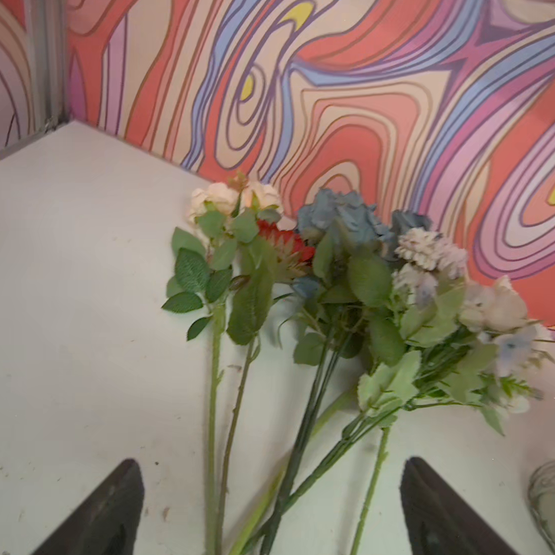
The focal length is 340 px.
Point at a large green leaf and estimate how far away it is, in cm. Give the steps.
Location: (189, 263)
Edges: (188, 291), (195, 252)
Span in pixels = sqrt((195 - 188)^2 + (291 - 252)^2) = 40 px
Actual span: about 4.0 cm
Depth = focal length * actual span / span in pixels = 340 * 4.0 / 40 = 34.0 cm
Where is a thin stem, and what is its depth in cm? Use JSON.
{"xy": [381, 452], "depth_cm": 30.1}
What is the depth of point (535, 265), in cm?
57.7
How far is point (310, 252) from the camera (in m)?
0.38
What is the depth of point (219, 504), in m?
0.24
